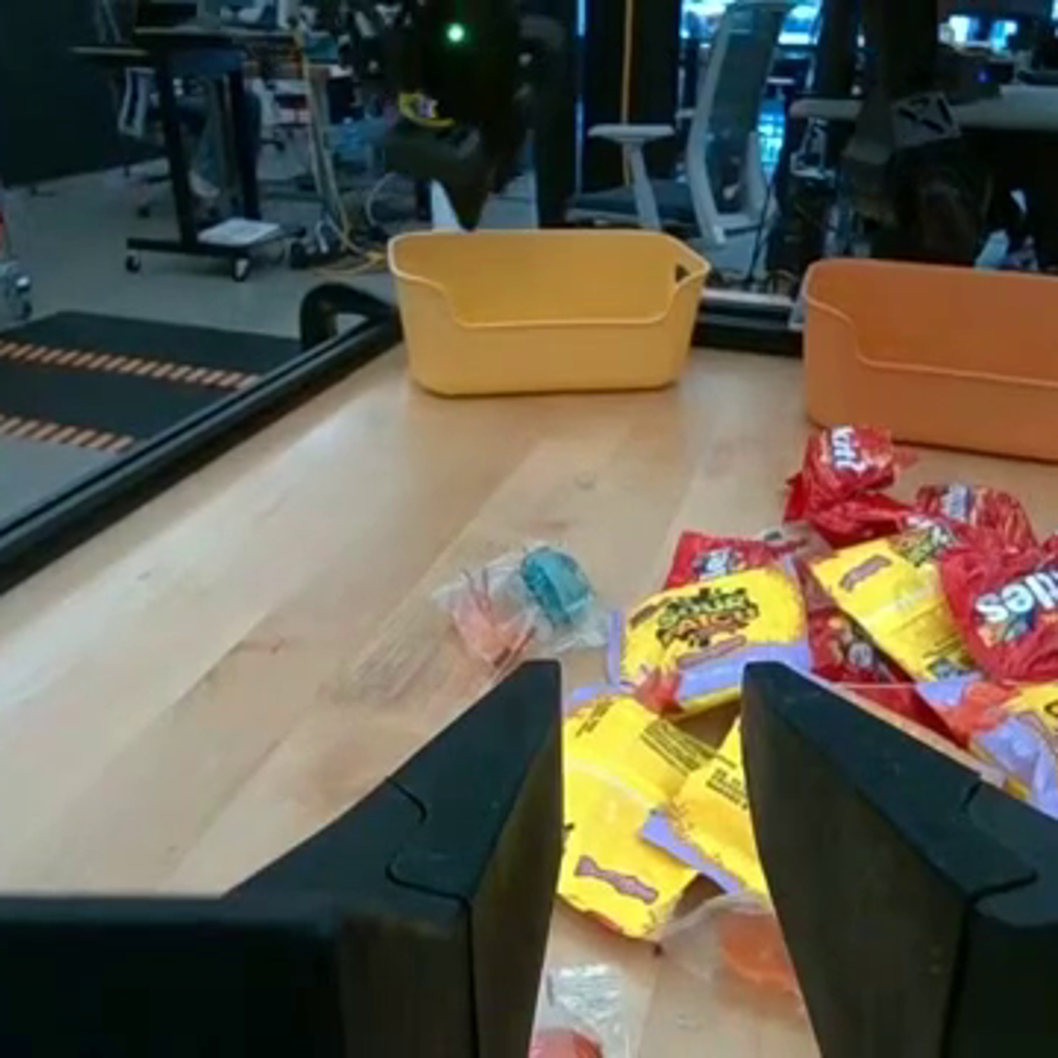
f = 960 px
### Which of the yellow bin located at <545, 324> or the candy located at <627, 753> is the shorter distance from the camera?
The candy.

### I'm curious how long the yellow bin located at <545, 324> is. (Unit: mm)
188 mm.

